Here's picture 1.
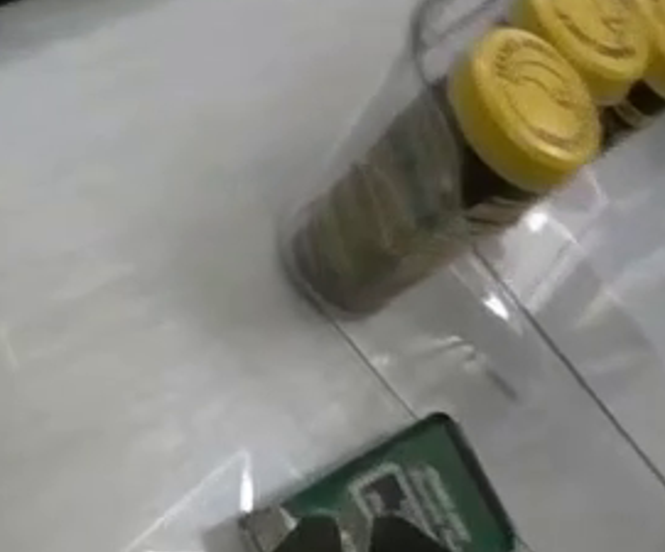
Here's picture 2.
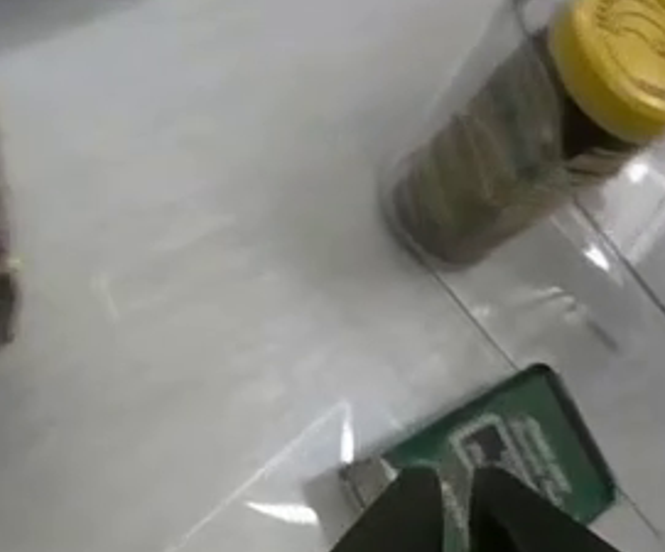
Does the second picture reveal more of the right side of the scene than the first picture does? no
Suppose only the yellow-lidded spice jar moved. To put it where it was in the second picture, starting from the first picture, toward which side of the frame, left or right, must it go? right
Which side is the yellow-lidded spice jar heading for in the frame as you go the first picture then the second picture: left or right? right
